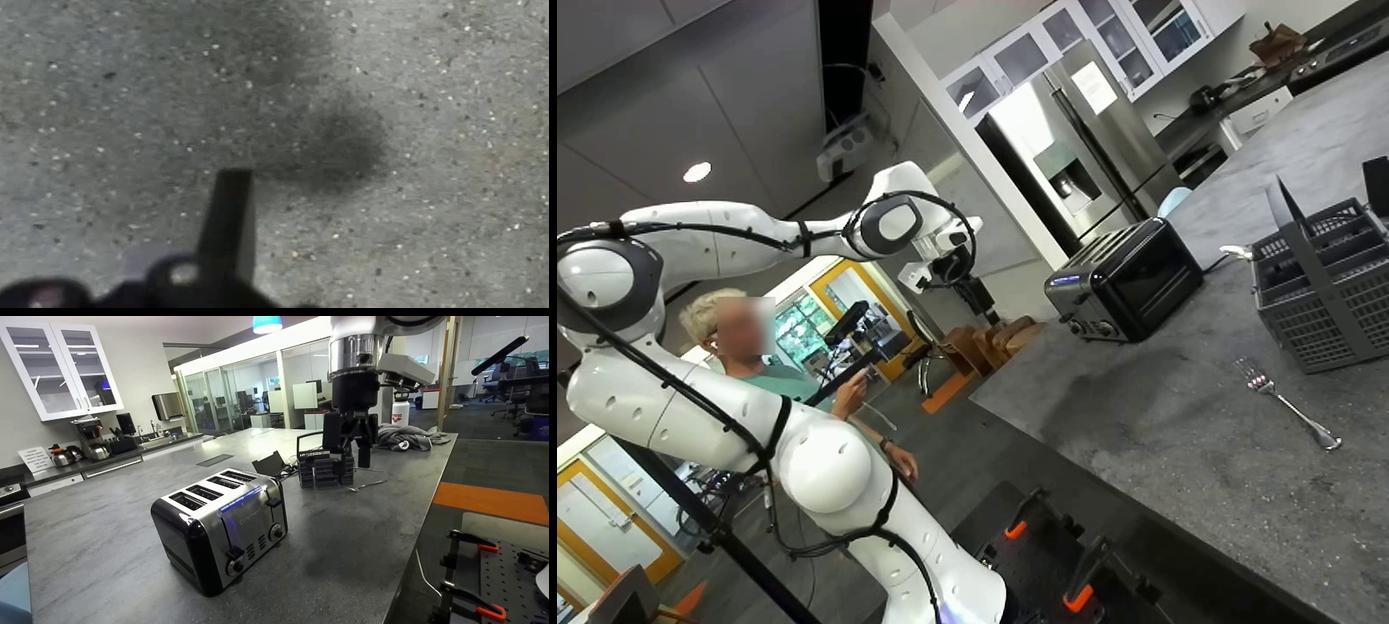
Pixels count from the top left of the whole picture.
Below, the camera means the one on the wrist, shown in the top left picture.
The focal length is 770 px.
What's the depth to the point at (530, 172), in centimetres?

About 45.2 cm.

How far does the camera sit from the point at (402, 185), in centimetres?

Roughly 43.9 cm from the viewpoint.

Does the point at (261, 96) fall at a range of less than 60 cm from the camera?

Yes

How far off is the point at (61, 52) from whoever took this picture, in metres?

Roughly 0.382 m from the viewpoint.

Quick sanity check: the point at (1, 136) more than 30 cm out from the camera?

Yes

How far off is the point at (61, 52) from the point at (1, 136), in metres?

Estimated: 0.052 m.

